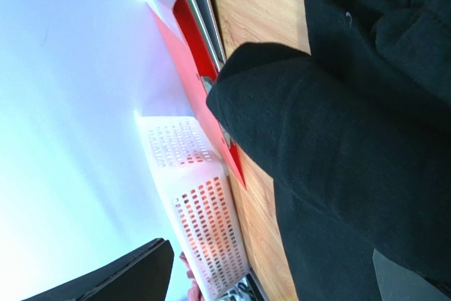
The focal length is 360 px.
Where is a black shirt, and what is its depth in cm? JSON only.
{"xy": [440, 148], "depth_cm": 10.2}
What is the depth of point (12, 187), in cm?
64.9
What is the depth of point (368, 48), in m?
0.13
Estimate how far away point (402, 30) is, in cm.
11.5
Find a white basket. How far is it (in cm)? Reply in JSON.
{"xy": [198, 207], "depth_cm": 55.7}
